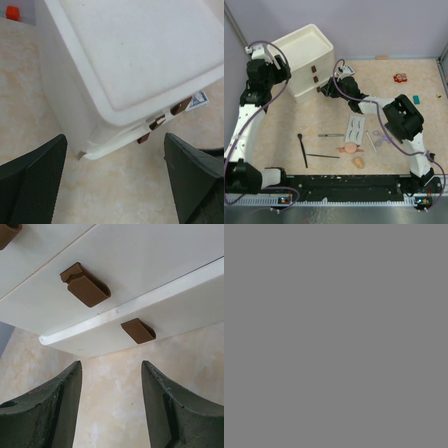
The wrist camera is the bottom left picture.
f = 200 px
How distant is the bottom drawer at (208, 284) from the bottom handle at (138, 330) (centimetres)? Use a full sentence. The 3D distance between the bottom handle at (138, 330) and the bottom drawer at (208, 284) comes to 7.6 centimetres.
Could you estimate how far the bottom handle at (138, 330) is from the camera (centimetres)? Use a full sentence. Relative to the camera, the bottom handle at (138, 330) sits at a depth of 20.1 centimetres.
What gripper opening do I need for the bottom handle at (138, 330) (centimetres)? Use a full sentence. Measured across, the bottom handle at (138, 330) comes to 2.1 centimetres.
